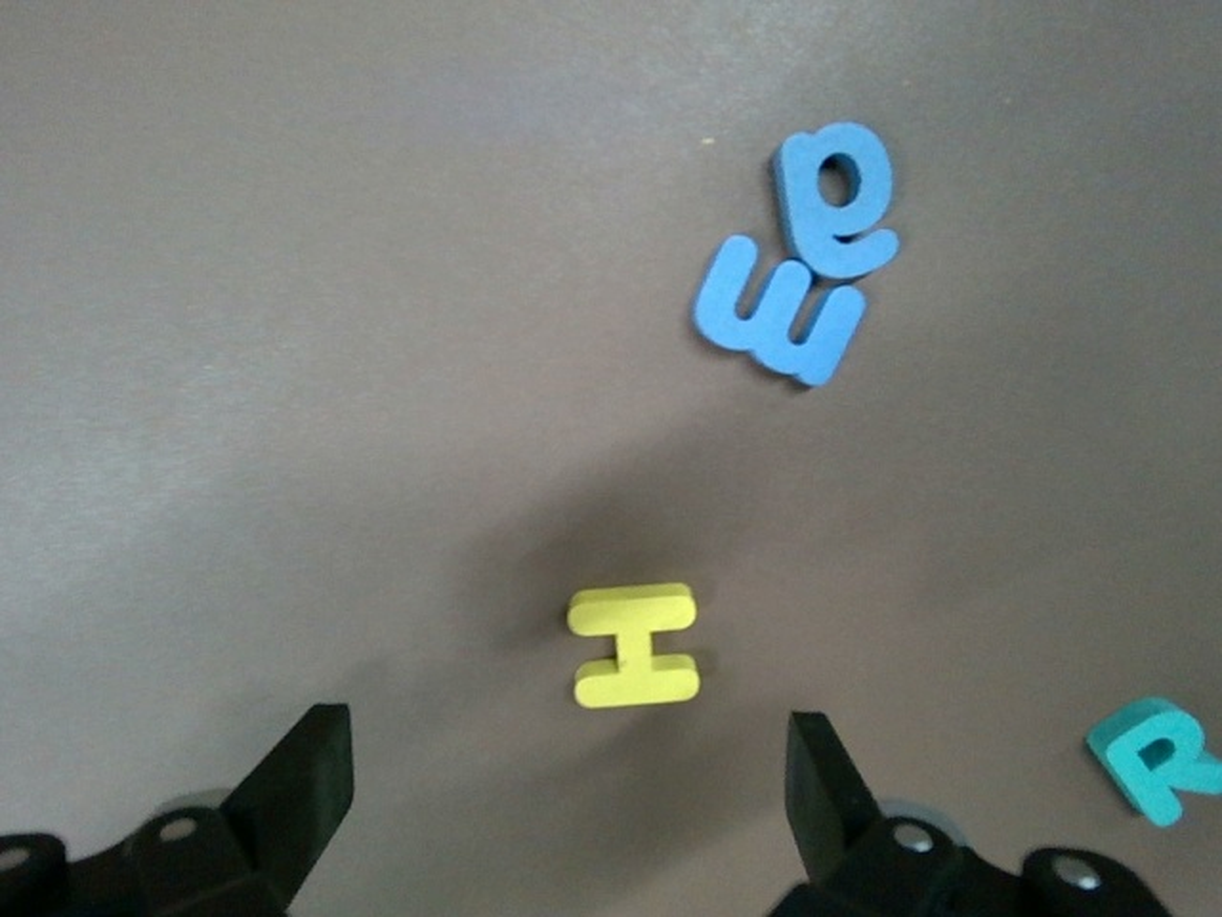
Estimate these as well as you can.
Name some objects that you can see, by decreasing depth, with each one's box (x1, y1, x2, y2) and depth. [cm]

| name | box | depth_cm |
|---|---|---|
| blue foam letter | [1086, 697, 1222, 827] | 20.3 |
| yellow letter H | [567, 583, 699, 707] | 18.4 |
| blue foam letter | [693, 235, 865, 386] | 17.0 |
| blue foam letter | [773, 122, 899, 279] | 16.4 |

